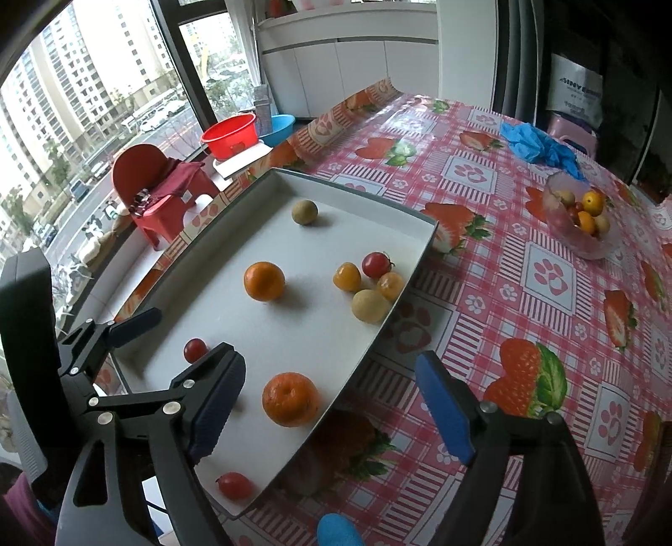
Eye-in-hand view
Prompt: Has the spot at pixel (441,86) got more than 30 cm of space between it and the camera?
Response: yes

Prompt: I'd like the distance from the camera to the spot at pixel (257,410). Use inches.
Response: That's 6.3 in.

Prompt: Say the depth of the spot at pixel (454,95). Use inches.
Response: Looks like 30.0 in.

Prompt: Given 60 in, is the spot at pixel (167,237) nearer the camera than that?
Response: yes

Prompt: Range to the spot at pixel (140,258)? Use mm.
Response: Roughly 1087 mm.

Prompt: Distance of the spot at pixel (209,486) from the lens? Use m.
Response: Looks like 0.130 m.

